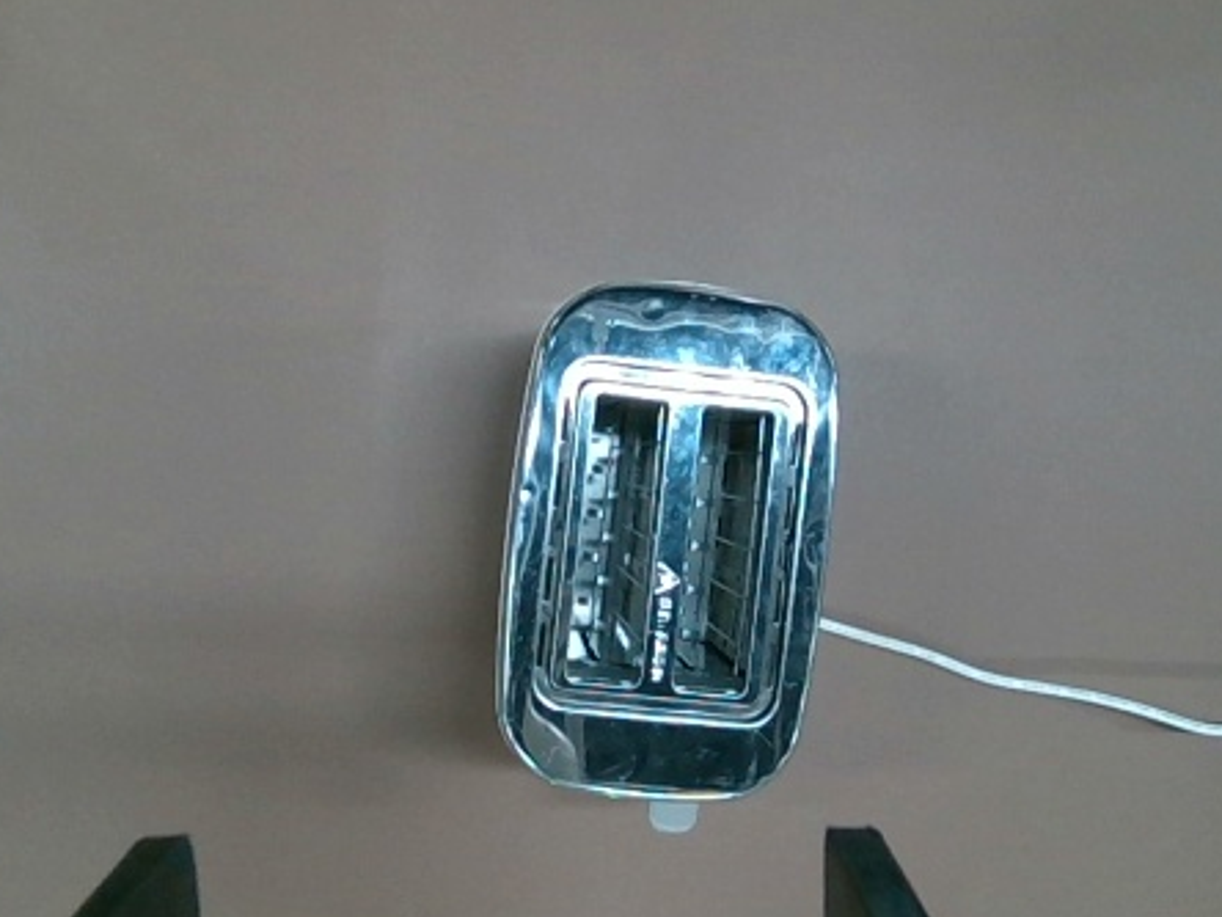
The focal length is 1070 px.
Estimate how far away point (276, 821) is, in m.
0.678
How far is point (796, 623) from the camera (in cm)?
51.9
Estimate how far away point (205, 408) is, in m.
0.673
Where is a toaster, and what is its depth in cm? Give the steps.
Location: (670, 513)
Edge pixels: (637, 795), (696, 286)
Size in the image = √((696 − 637)² + (795 − 286)²) = 512 px
Actual size ≈ 24.6 cm
Distance = focal length × actual size ÷ size in the image = 1070 × 24.6 ÷ 512 = 51.4 cm
